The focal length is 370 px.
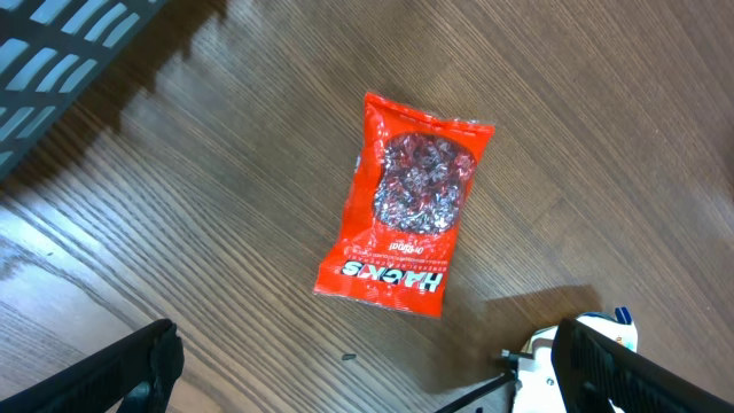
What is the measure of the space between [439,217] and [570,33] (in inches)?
7.75

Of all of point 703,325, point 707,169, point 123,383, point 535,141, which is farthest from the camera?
point 703,325

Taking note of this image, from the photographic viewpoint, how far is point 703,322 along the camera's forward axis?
0.405 metres

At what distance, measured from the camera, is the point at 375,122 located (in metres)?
0.270

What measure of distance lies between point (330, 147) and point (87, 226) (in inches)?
7.53

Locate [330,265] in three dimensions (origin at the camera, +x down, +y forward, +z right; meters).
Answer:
(0.046, 0.297, -0.030)

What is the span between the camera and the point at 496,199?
0.331m

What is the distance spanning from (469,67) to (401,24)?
0.214 ft

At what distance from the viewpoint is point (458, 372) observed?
14.10 inches

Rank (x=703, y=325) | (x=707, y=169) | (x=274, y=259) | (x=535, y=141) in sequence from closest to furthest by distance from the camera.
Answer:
(x=274, y=259) → (x=535, y=141) → (x=707, y=169) → (x=703, y=325)

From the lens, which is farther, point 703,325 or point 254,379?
point 703,325

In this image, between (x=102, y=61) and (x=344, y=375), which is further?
(x=344, y=375)

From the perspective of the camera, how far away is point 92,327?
0.289 metres

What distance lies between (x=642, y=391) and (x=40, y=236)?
355 mm

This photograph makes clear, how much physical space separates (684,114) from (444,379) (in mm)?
341

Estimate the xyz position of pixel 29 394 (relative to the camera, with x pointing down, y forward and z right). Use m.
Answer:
(0.030, 0.060, -0.055)

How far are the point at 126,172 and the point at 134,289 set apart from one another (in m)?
0.092

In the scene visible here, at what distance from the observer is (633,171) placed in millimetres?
353

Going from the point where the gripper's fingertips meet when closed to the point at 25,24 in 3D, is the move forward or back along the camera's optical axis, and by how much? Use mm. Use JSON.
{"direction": "forward", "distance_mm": 49}

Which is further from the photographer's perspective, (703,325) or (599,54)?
(703,325)

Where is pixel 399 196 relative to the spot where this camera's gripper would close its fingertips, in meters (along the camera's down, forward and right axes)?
(-0.042, 0.183, 0.024)

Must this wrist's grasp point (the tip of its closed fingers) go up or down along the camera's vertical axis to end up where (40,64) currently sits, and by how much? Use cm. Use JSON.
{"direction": "up", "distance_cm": 10.0}

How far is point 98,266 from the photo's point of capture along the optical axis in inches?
11.09

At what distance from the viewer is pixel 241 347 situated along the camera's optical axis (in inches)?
12.39

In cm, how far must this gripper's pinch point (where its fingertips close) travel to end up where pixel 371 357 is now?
26.4

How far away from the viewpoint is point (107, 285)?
285 mm

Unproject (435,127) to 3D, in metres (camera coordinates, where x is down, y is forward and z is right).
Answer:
(-0.059, 0.280, 0.050)
